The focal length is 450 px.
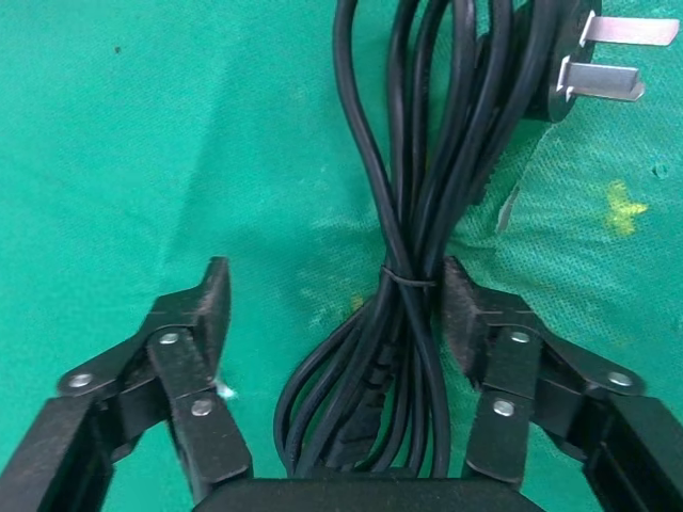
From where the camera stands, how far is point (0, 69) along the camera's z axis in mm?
185

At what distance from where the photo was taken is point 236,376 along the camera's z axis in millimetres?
192

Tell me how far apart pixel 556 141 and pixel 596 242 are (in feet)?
0.12

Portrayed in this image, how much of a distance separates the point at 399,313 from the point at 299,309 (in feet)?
0.16

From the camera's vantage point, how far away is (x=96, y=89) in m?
0.18

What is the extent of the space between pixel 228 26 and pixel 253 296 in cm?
10.5

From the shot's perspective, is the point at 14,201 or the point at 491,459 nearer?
the point at 491,459

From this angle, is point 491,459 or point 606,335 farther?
point 606,335

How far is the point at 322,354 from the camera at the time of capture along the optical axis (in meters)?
0.17

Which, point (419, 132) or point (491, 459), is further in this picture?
point (419, 132)

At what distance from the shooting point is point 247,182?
18.1 centimetres

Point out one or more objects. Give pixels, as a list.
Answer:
- data cable [408,213]
- pronged plug [569,56]

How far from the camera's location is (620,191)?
0.16 m

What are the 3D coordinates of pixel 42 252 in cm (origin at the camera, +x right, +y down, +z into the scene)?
(-13.8, -0.2, 19.9)

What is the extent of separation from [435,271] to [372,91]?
0.07m

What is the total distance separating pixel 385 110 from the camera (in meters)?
0.17

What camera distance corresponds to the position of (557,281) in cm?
16.8

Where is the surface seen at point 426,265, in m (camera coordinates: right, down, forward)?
(0.027, 0.003, 0.152)
